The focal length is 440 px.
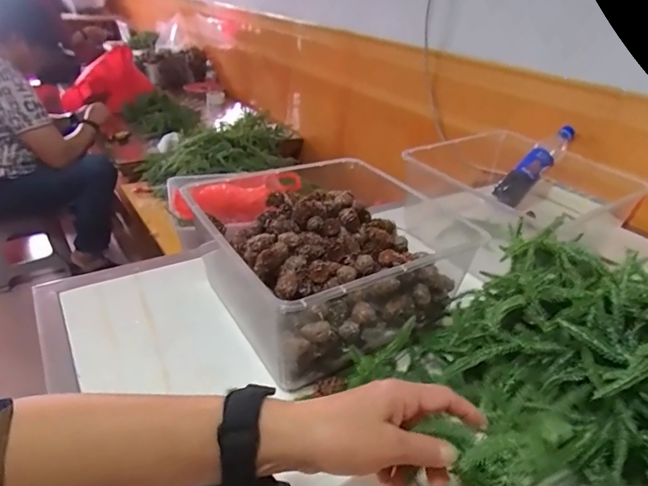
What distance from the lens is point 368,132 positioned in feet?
6.268

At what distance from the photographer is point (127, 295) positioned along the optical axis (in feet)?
2.091

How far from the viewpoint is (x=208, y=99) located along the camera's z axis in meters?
2.350

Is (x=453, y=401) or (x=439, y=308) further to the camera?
(x=439, y=308)

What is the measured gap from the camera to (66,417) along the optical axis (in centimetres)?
27.6

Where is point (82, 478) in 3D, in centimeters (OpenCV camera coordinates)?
(-14.9, 14.5, 27.0)

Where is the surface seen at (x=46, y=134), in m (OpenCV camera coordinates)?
(-0.986, -0.385, 1.555)

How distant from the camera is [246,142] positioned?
4.913 ft

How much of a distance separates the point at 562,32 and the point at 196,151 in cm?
141.8

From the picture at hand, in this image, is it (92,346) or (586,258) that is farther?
(92,346)

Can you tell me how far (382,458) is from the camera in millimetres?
288

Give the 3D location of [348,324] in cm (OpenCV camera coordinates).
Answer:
(2.8, 9.2, 49.3)

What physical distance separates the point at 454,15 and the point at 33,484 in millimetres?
1657

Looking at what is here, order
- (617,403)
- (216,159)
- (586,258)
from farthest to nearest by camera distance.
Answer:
1. (216,159)
2. (586,258)
3. (617,403)

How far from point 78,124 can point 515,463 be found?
6.240 feet

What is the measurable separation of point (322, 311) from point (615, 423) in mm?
285

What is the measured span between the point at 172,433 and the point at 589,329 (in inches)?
15.15

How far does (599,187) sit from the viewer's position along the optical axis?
93.7 centimetres

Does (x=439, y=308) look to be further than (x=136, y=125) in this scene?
No

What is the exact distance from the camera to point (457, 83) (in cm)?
126.8

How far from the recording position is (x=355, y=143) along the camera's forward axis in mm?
1963

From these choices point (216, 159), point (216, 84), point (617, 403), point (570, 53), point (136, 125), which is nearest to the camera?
point (617, 403)

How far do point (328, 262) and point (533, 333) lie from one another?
24.0 centimetres
